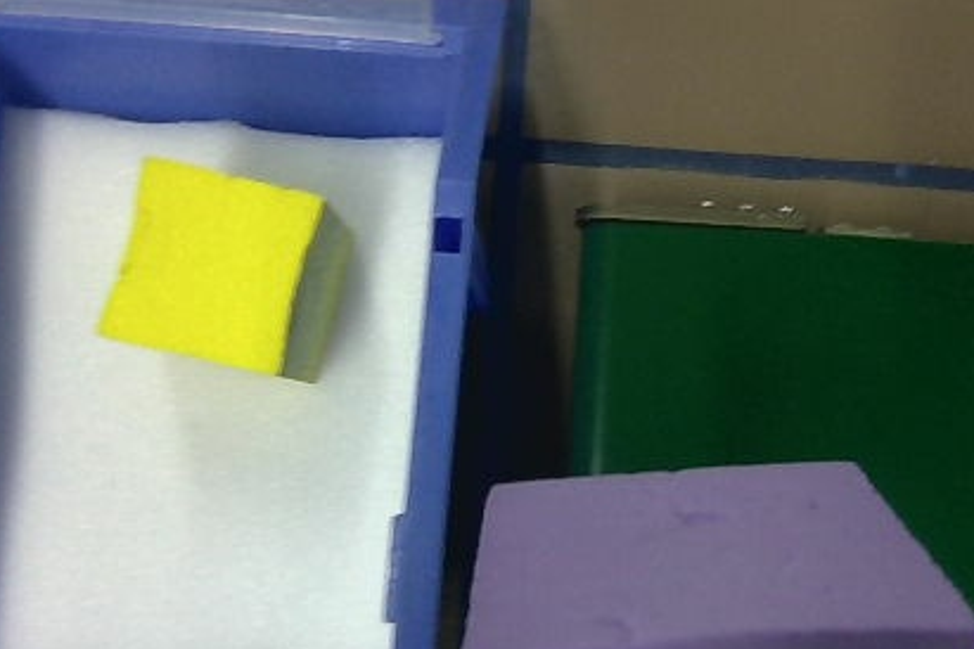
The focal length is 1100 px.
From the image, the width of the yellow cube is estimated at 71 mm.
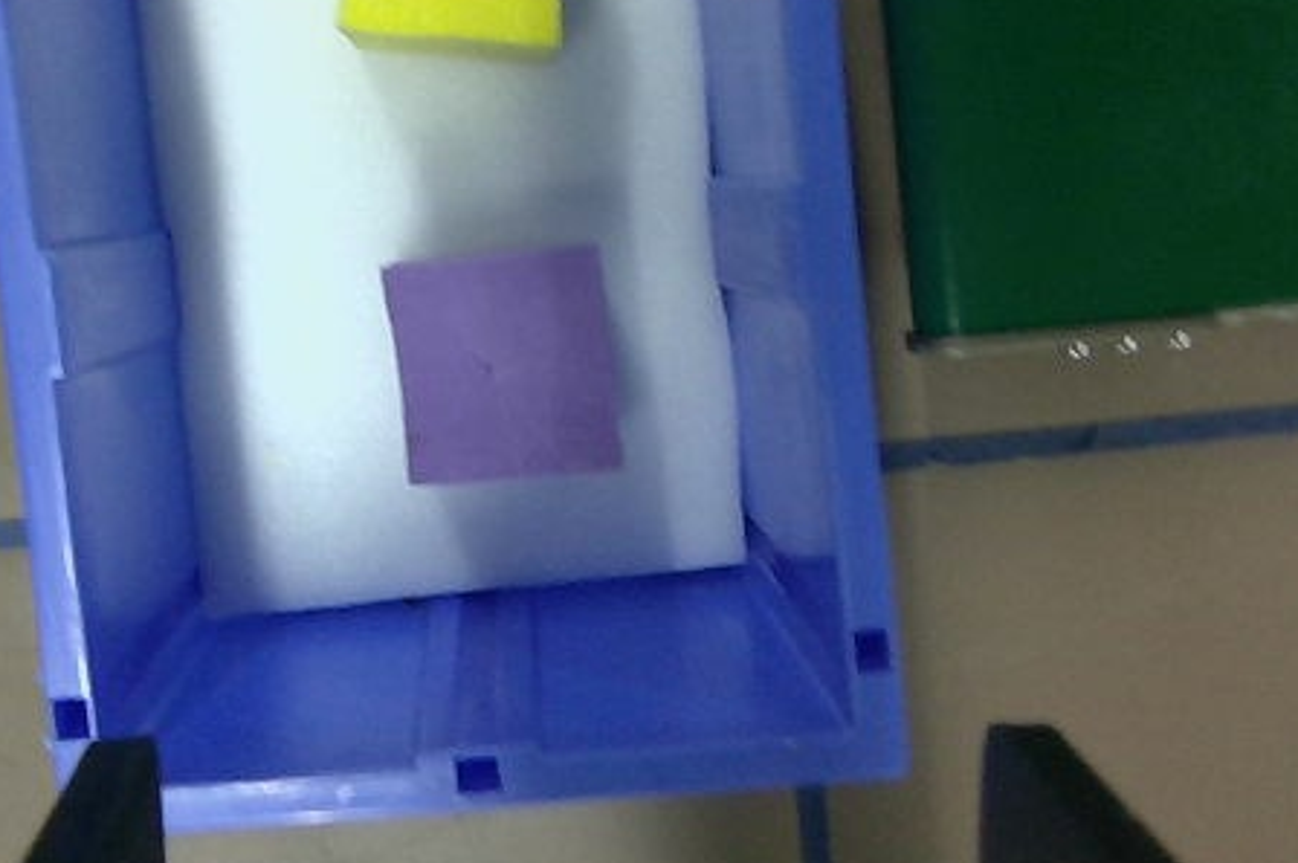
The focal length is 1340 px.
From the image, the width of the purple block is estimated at 56 mm.
